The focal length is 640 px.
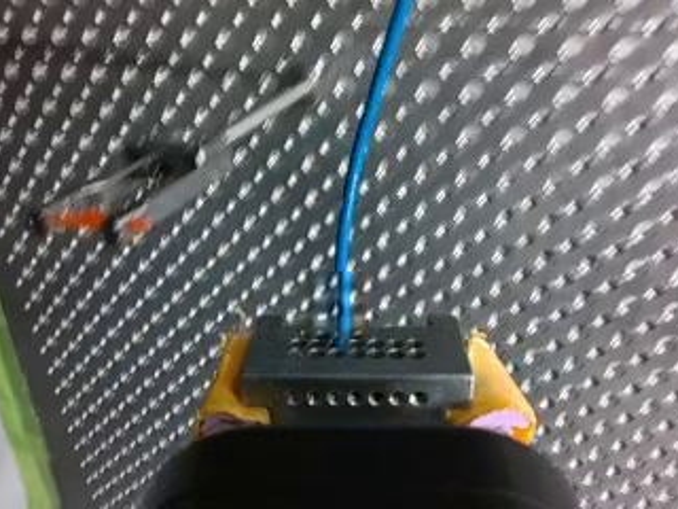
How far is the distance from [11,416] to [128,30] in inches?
14.71

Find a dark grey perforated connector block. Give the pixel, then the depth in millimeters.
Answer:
(361,380), 110 millimeters

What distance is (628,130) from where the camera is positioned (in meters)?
0.272

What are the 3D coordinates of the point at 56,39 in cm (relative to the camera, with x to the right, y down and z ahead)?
(-15.2, -11.5, 34.9)

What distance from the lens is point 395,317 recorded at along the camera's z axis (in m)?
0.358

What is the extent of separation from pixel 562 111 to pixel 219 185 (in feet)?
0.601

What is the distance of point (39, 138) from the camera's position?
0.386m

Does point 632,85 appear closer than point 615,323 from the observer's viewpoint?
Yes

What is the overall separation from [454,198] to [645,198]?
84 millimetres

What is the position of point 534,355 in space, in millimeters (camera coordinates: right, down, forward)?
(106, 54, 342)

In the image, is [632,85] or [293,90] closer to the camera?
[632,85]

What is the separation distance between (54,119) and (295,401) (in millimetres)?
323

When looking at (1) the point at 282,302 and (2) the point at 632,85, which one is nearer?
(2) the point at 632,85

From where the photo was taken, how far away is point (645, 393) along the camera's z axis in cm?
32.6

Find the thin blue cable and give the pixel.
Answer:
(352, 196)

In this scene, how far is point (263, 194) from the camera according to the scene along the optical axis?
1.146 ft

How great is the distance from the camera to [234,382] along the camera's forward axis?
0.119 meters

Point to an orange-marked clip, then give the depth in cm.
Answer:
(181, 162), 20.5 cm

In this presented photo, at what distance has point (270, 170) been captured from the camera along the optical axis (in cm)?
34.1

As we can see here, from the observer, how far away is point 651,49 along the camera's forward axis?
25.5 centimetres
